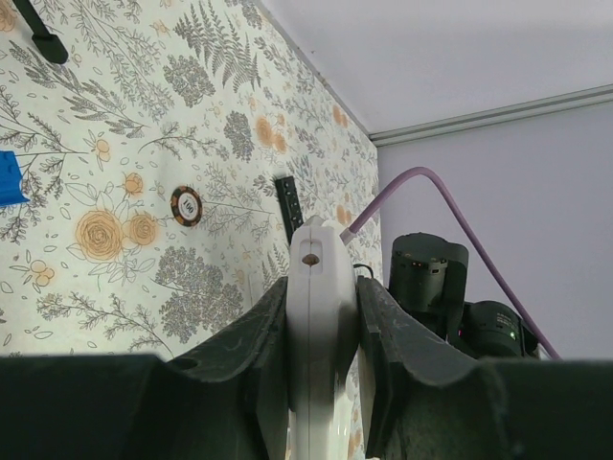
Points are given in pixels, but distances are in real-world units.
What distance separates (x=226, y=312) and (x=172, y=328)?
0.08 meters

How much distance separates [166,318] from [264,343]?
0.32 m

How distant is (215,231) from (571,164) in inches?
30.70

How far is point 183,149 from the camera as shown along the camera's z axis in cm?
42.0

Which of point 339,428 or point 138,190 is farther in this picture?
point 138,190

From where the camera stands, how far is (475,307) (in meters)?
0.39

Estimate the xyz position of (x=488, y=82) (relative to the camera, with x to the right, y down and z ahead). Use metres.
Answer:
(0.374, -0.301, 0.817)

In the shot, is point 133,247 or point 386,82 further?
point 386,82

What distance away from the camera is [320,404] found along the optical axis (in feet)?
0.36

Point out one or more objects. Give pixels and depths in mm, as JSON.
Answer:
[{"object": "round brown chip", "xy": [186, 204], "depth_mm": 410}, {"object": "black bar", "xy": [287, 204], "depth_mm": 572}]

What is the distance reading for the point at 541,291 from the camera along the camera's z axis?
32.19 inches

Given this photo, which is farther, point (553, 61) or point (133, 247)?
point (553, 61)

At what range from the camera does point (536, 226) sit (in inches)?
33.30

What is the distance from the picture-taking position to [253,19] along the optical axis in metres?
0.57

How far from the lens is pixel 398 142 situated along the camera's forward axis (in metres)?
1.03

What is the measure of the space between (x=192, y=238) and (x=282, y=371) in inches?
13.27

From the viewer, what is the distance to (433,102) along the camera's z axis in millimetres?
891

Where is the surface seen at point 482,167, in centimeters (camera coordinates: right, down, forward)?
(40.8, -14.5, 92.6)
